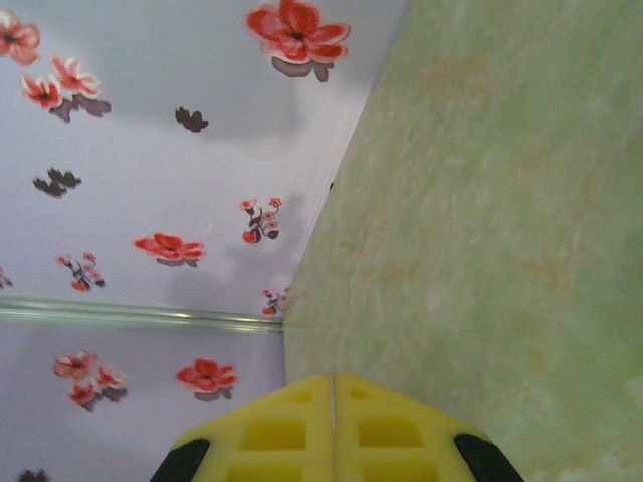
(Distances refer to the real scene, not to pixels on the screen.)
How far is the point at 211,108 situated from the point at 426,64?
0.904ft

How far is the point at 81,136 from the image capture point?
0.510 m

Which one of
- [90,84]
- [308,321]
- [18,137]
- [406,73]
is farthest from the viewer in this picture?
[308,321]

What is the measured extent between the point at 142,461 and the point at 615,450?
27.98 inches

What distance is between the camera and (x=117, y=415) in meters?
0.690

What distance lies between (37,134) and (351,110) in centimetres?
41.0

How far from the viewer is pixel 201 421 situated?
28.64 inches

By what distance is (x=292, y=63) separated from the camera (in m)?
0.472

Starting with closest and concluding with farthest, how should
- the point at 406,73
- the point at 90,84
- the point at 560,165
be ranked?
the point at 560,165, the point at 406,73, the point at 90,84

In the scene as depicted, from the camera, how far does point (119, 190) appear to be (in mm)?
582

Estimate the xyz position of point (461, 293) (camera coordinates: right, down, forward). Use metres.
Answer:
(0.101, 0.038, 0.287)

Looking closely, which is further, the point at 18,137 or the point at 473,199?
the point at 18,137

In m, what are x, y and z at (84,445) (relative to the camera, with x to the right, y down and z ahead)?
(-0.399, 0.340, 0.645)

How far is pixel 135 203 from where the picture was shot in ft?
1.986

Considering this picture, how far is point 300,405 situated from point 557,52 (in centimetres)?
25.7

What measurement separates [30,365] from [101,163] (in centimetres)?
42.5

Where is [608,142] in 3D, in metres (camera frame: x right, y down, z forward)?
(0.142, -0.050, 0.194)

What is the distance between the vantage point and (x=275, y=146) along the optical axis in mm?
556

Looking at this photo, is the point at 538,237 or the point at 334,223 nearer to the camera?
the point at 538,237

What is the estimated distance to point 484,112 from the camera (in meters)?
0.287

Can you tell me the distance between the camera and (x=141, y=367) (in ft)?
2.480

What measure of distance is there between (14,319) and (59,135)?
443 millimetres

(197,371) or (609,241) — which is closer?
(609,241)
